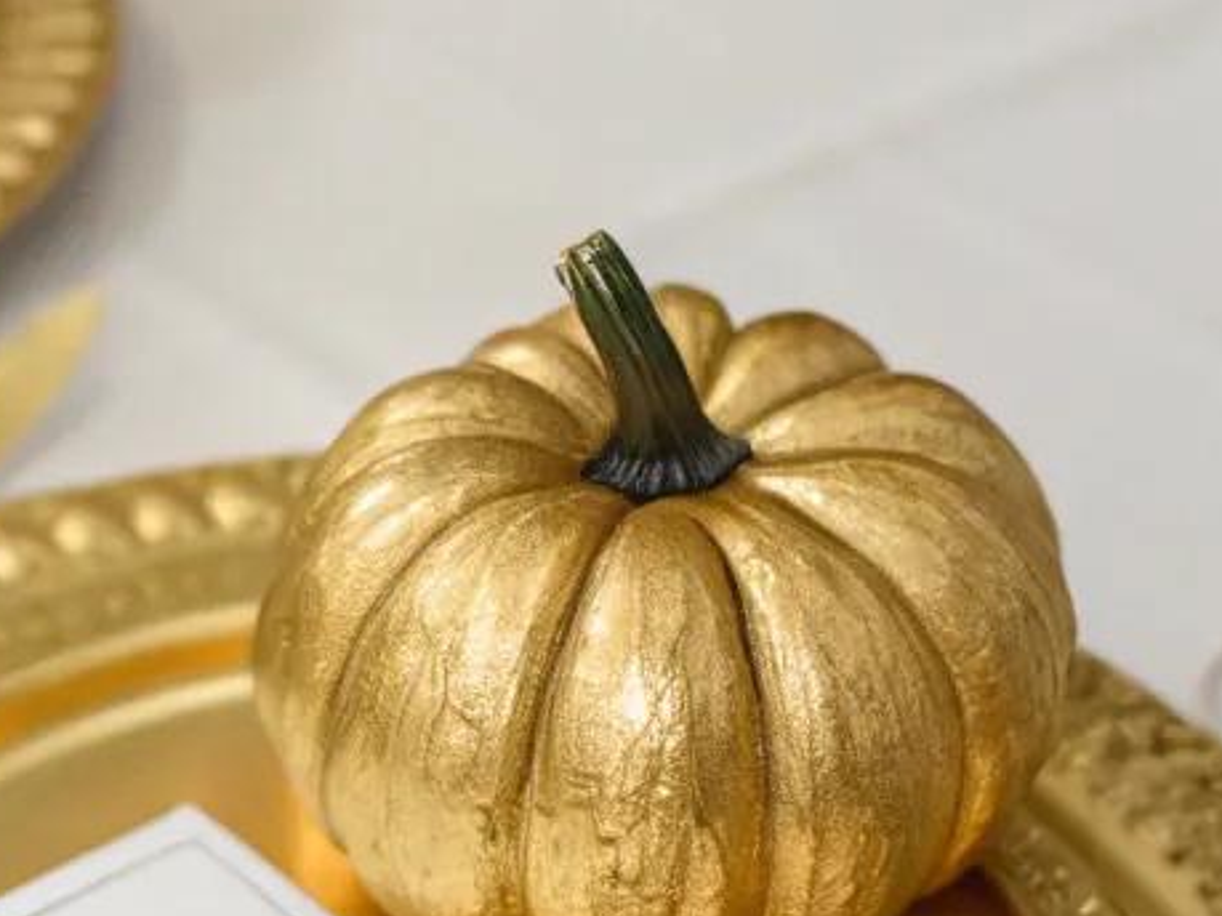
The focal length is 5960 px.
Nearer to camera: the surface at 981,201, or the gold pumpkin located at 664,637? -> The gold pumpkin located at 664,637.
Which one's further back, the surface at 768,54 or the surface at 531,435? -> The surface at 768,54.
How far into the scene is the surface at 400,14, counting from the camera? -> ~115.4 cm.
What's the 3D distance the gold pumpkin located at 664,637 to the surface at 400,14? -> ~35.2 cm.
